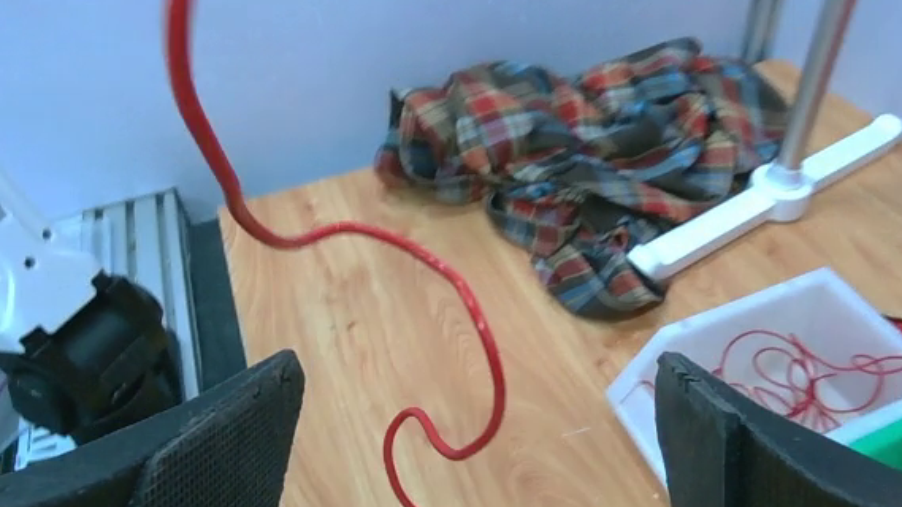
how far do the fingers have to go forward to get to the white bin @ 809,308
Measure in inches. roughly 8.7 inches
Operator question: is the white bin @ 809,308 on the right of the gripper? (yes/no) yes
